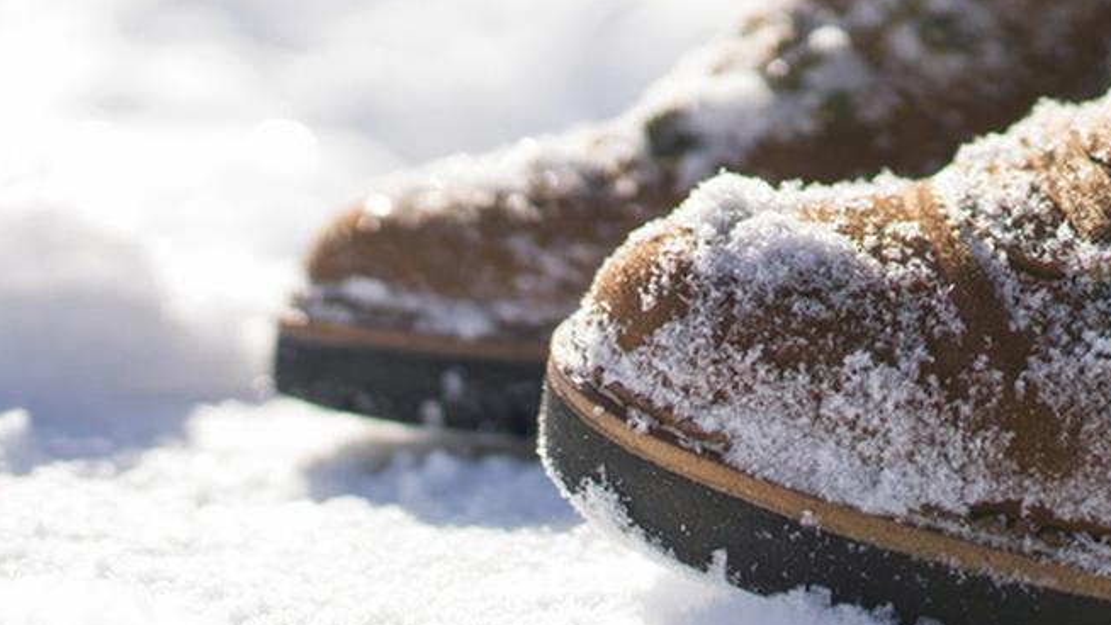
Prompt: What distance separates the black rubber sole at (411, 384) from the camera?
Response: Looks like 54.3 cm.

